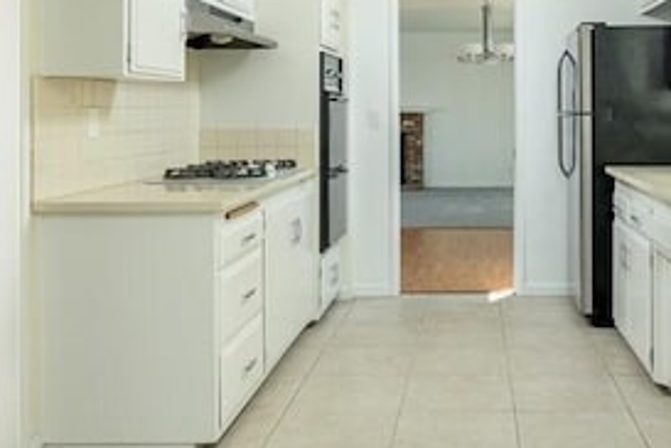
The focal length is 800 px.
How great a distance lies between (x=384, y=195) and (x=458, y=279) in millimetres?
965

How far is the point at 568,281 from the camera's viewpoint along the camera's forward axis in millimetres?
5094

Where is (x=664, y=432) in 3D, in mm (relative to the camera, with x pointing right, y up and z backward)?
(1227, -778, -2925)

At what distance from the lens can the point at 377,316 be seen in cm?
486

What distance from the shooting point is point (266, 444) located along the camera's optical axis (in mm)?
3139

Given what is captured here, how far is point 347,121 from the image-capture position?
518cm

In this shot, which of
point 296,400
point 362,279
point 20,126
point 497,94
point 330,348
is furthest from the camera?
point 497,94

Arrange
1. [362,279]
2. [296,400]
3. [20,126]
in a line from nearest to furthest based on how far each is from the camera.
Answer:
[20,126]
[296,400]
[362,279]

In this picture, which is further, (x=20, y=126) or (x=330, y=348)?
(x=330, y=348)

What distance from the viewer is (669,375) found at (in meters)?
3.14

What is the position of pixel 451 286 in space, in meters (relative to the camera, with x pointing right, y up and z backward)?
(0.81, -0.43, -5.56)

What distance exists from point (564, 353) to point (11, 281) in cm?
243

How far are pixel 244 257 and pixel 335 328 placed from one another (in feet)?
4.56

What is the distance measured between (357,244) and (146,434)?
243 centimetres

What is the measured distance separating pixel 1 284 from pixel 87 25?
0.93m

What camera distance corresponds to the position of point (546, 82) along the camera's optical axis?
16.4 feet

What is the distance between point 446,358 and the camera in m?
3.98

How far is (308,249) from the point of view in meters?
4.45

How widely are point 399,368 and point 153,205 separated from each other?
1492mm

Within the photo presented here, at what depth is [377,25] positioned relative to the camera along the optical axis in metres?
5.17

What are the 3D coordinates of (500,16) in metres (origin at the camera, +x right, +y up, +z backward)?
(2.13, 2.70, -10.03)

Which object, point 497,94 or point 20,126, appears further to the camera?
point 497,94

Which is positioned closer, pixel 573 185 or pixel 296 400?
pixel 296 400
